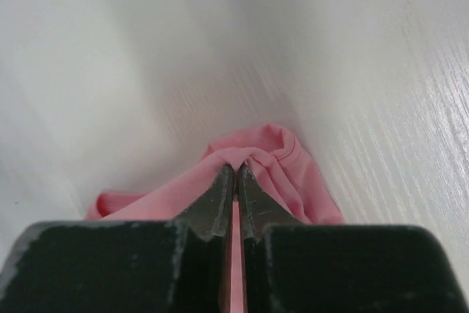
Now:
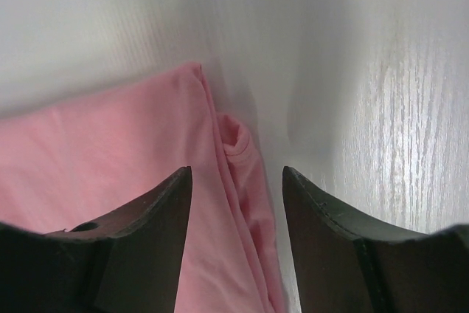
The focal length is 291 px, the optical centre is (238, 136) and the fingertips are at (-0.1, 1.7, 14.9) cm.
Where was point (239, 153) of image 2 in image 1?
[288, 154]
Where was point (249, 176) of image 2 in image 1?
[305, 176]
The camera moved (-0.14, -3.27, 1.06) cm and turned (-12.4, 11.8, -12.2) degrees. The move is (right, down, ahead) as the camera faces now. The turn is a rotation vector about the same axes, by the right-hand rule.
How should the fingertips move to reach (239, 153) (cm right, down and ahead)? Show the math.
Same point in image 1: (288, 154)
Lens distortion: small
Corrected for the turn = (288, 154) rotated by (12.4, -11.8, 12.2) degrees = (230, 95)
Disparity in y = 95 − 153 = -58 px
Pixels from centre = 95 − 136 = -41 px
Depth = (focal length × move down − pixels from centre × move ahead) ÷ disparity = (291 × (-3.27) − (-41) × 1.06) ÷ (-58) = (-951.57 − (-43.46)) ÷ (-58) = -908.11 ÷ (-58) = 15.7 cm
Right of the camera = (x − centre x) × depth ÷ focal length = (239 − 238) × 15.7 ÷ 291 = 0.1 cm
Down from the camera = (y − centre y) × depth ÷ focal length = (153 − 136) × 15.7 ÷ 291 = 0.9 cm
Offset = (right, down, depth) − fingertips = (0.1, 0.9, 15.7) − (-0.1, 1.7, 14.9) = (0.2, -0.8, 0.8) cm
Between the fingers? maybe
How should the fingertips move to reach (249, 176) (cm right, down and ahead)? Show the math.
Same point in image 1: (305, 176)
Lens distortion: small
Corrected for the turn = (305, 176) rotated by (12.4, -11.8, 12.2) degrees = (241, 119)
Disparity in y = 119 − 176 = -57 px
Pixels from centre = 119 − 136 = -17 px
Depth = (focal length × move down − pixels from centre × move ahead) ÷ disparity = (291 × (-3.27) − (-17) × 1.06) ÷ (-57) = (-951.57 − (-18.02)) ÷ (-57) = -933.55 ÷ (-57) = 16.4 cm
Right of the camera = (x − centre x) × depth ÷ focal length = (249 − 238) × 16.4 ÷ 291 = 0.6 cm
Down from the camera = (y − centre y) × depth ÷ focal length = (176 − 136) × 16.4 ÷ 291 = 2.3 cm
Offset = (right, down, depth) − fingertips = (0.6, 2.3, 16.4) − (-0.1, 1.7, 14.9) = (0.7, 0.6, 1.5) cm
Between the fingers? maybe
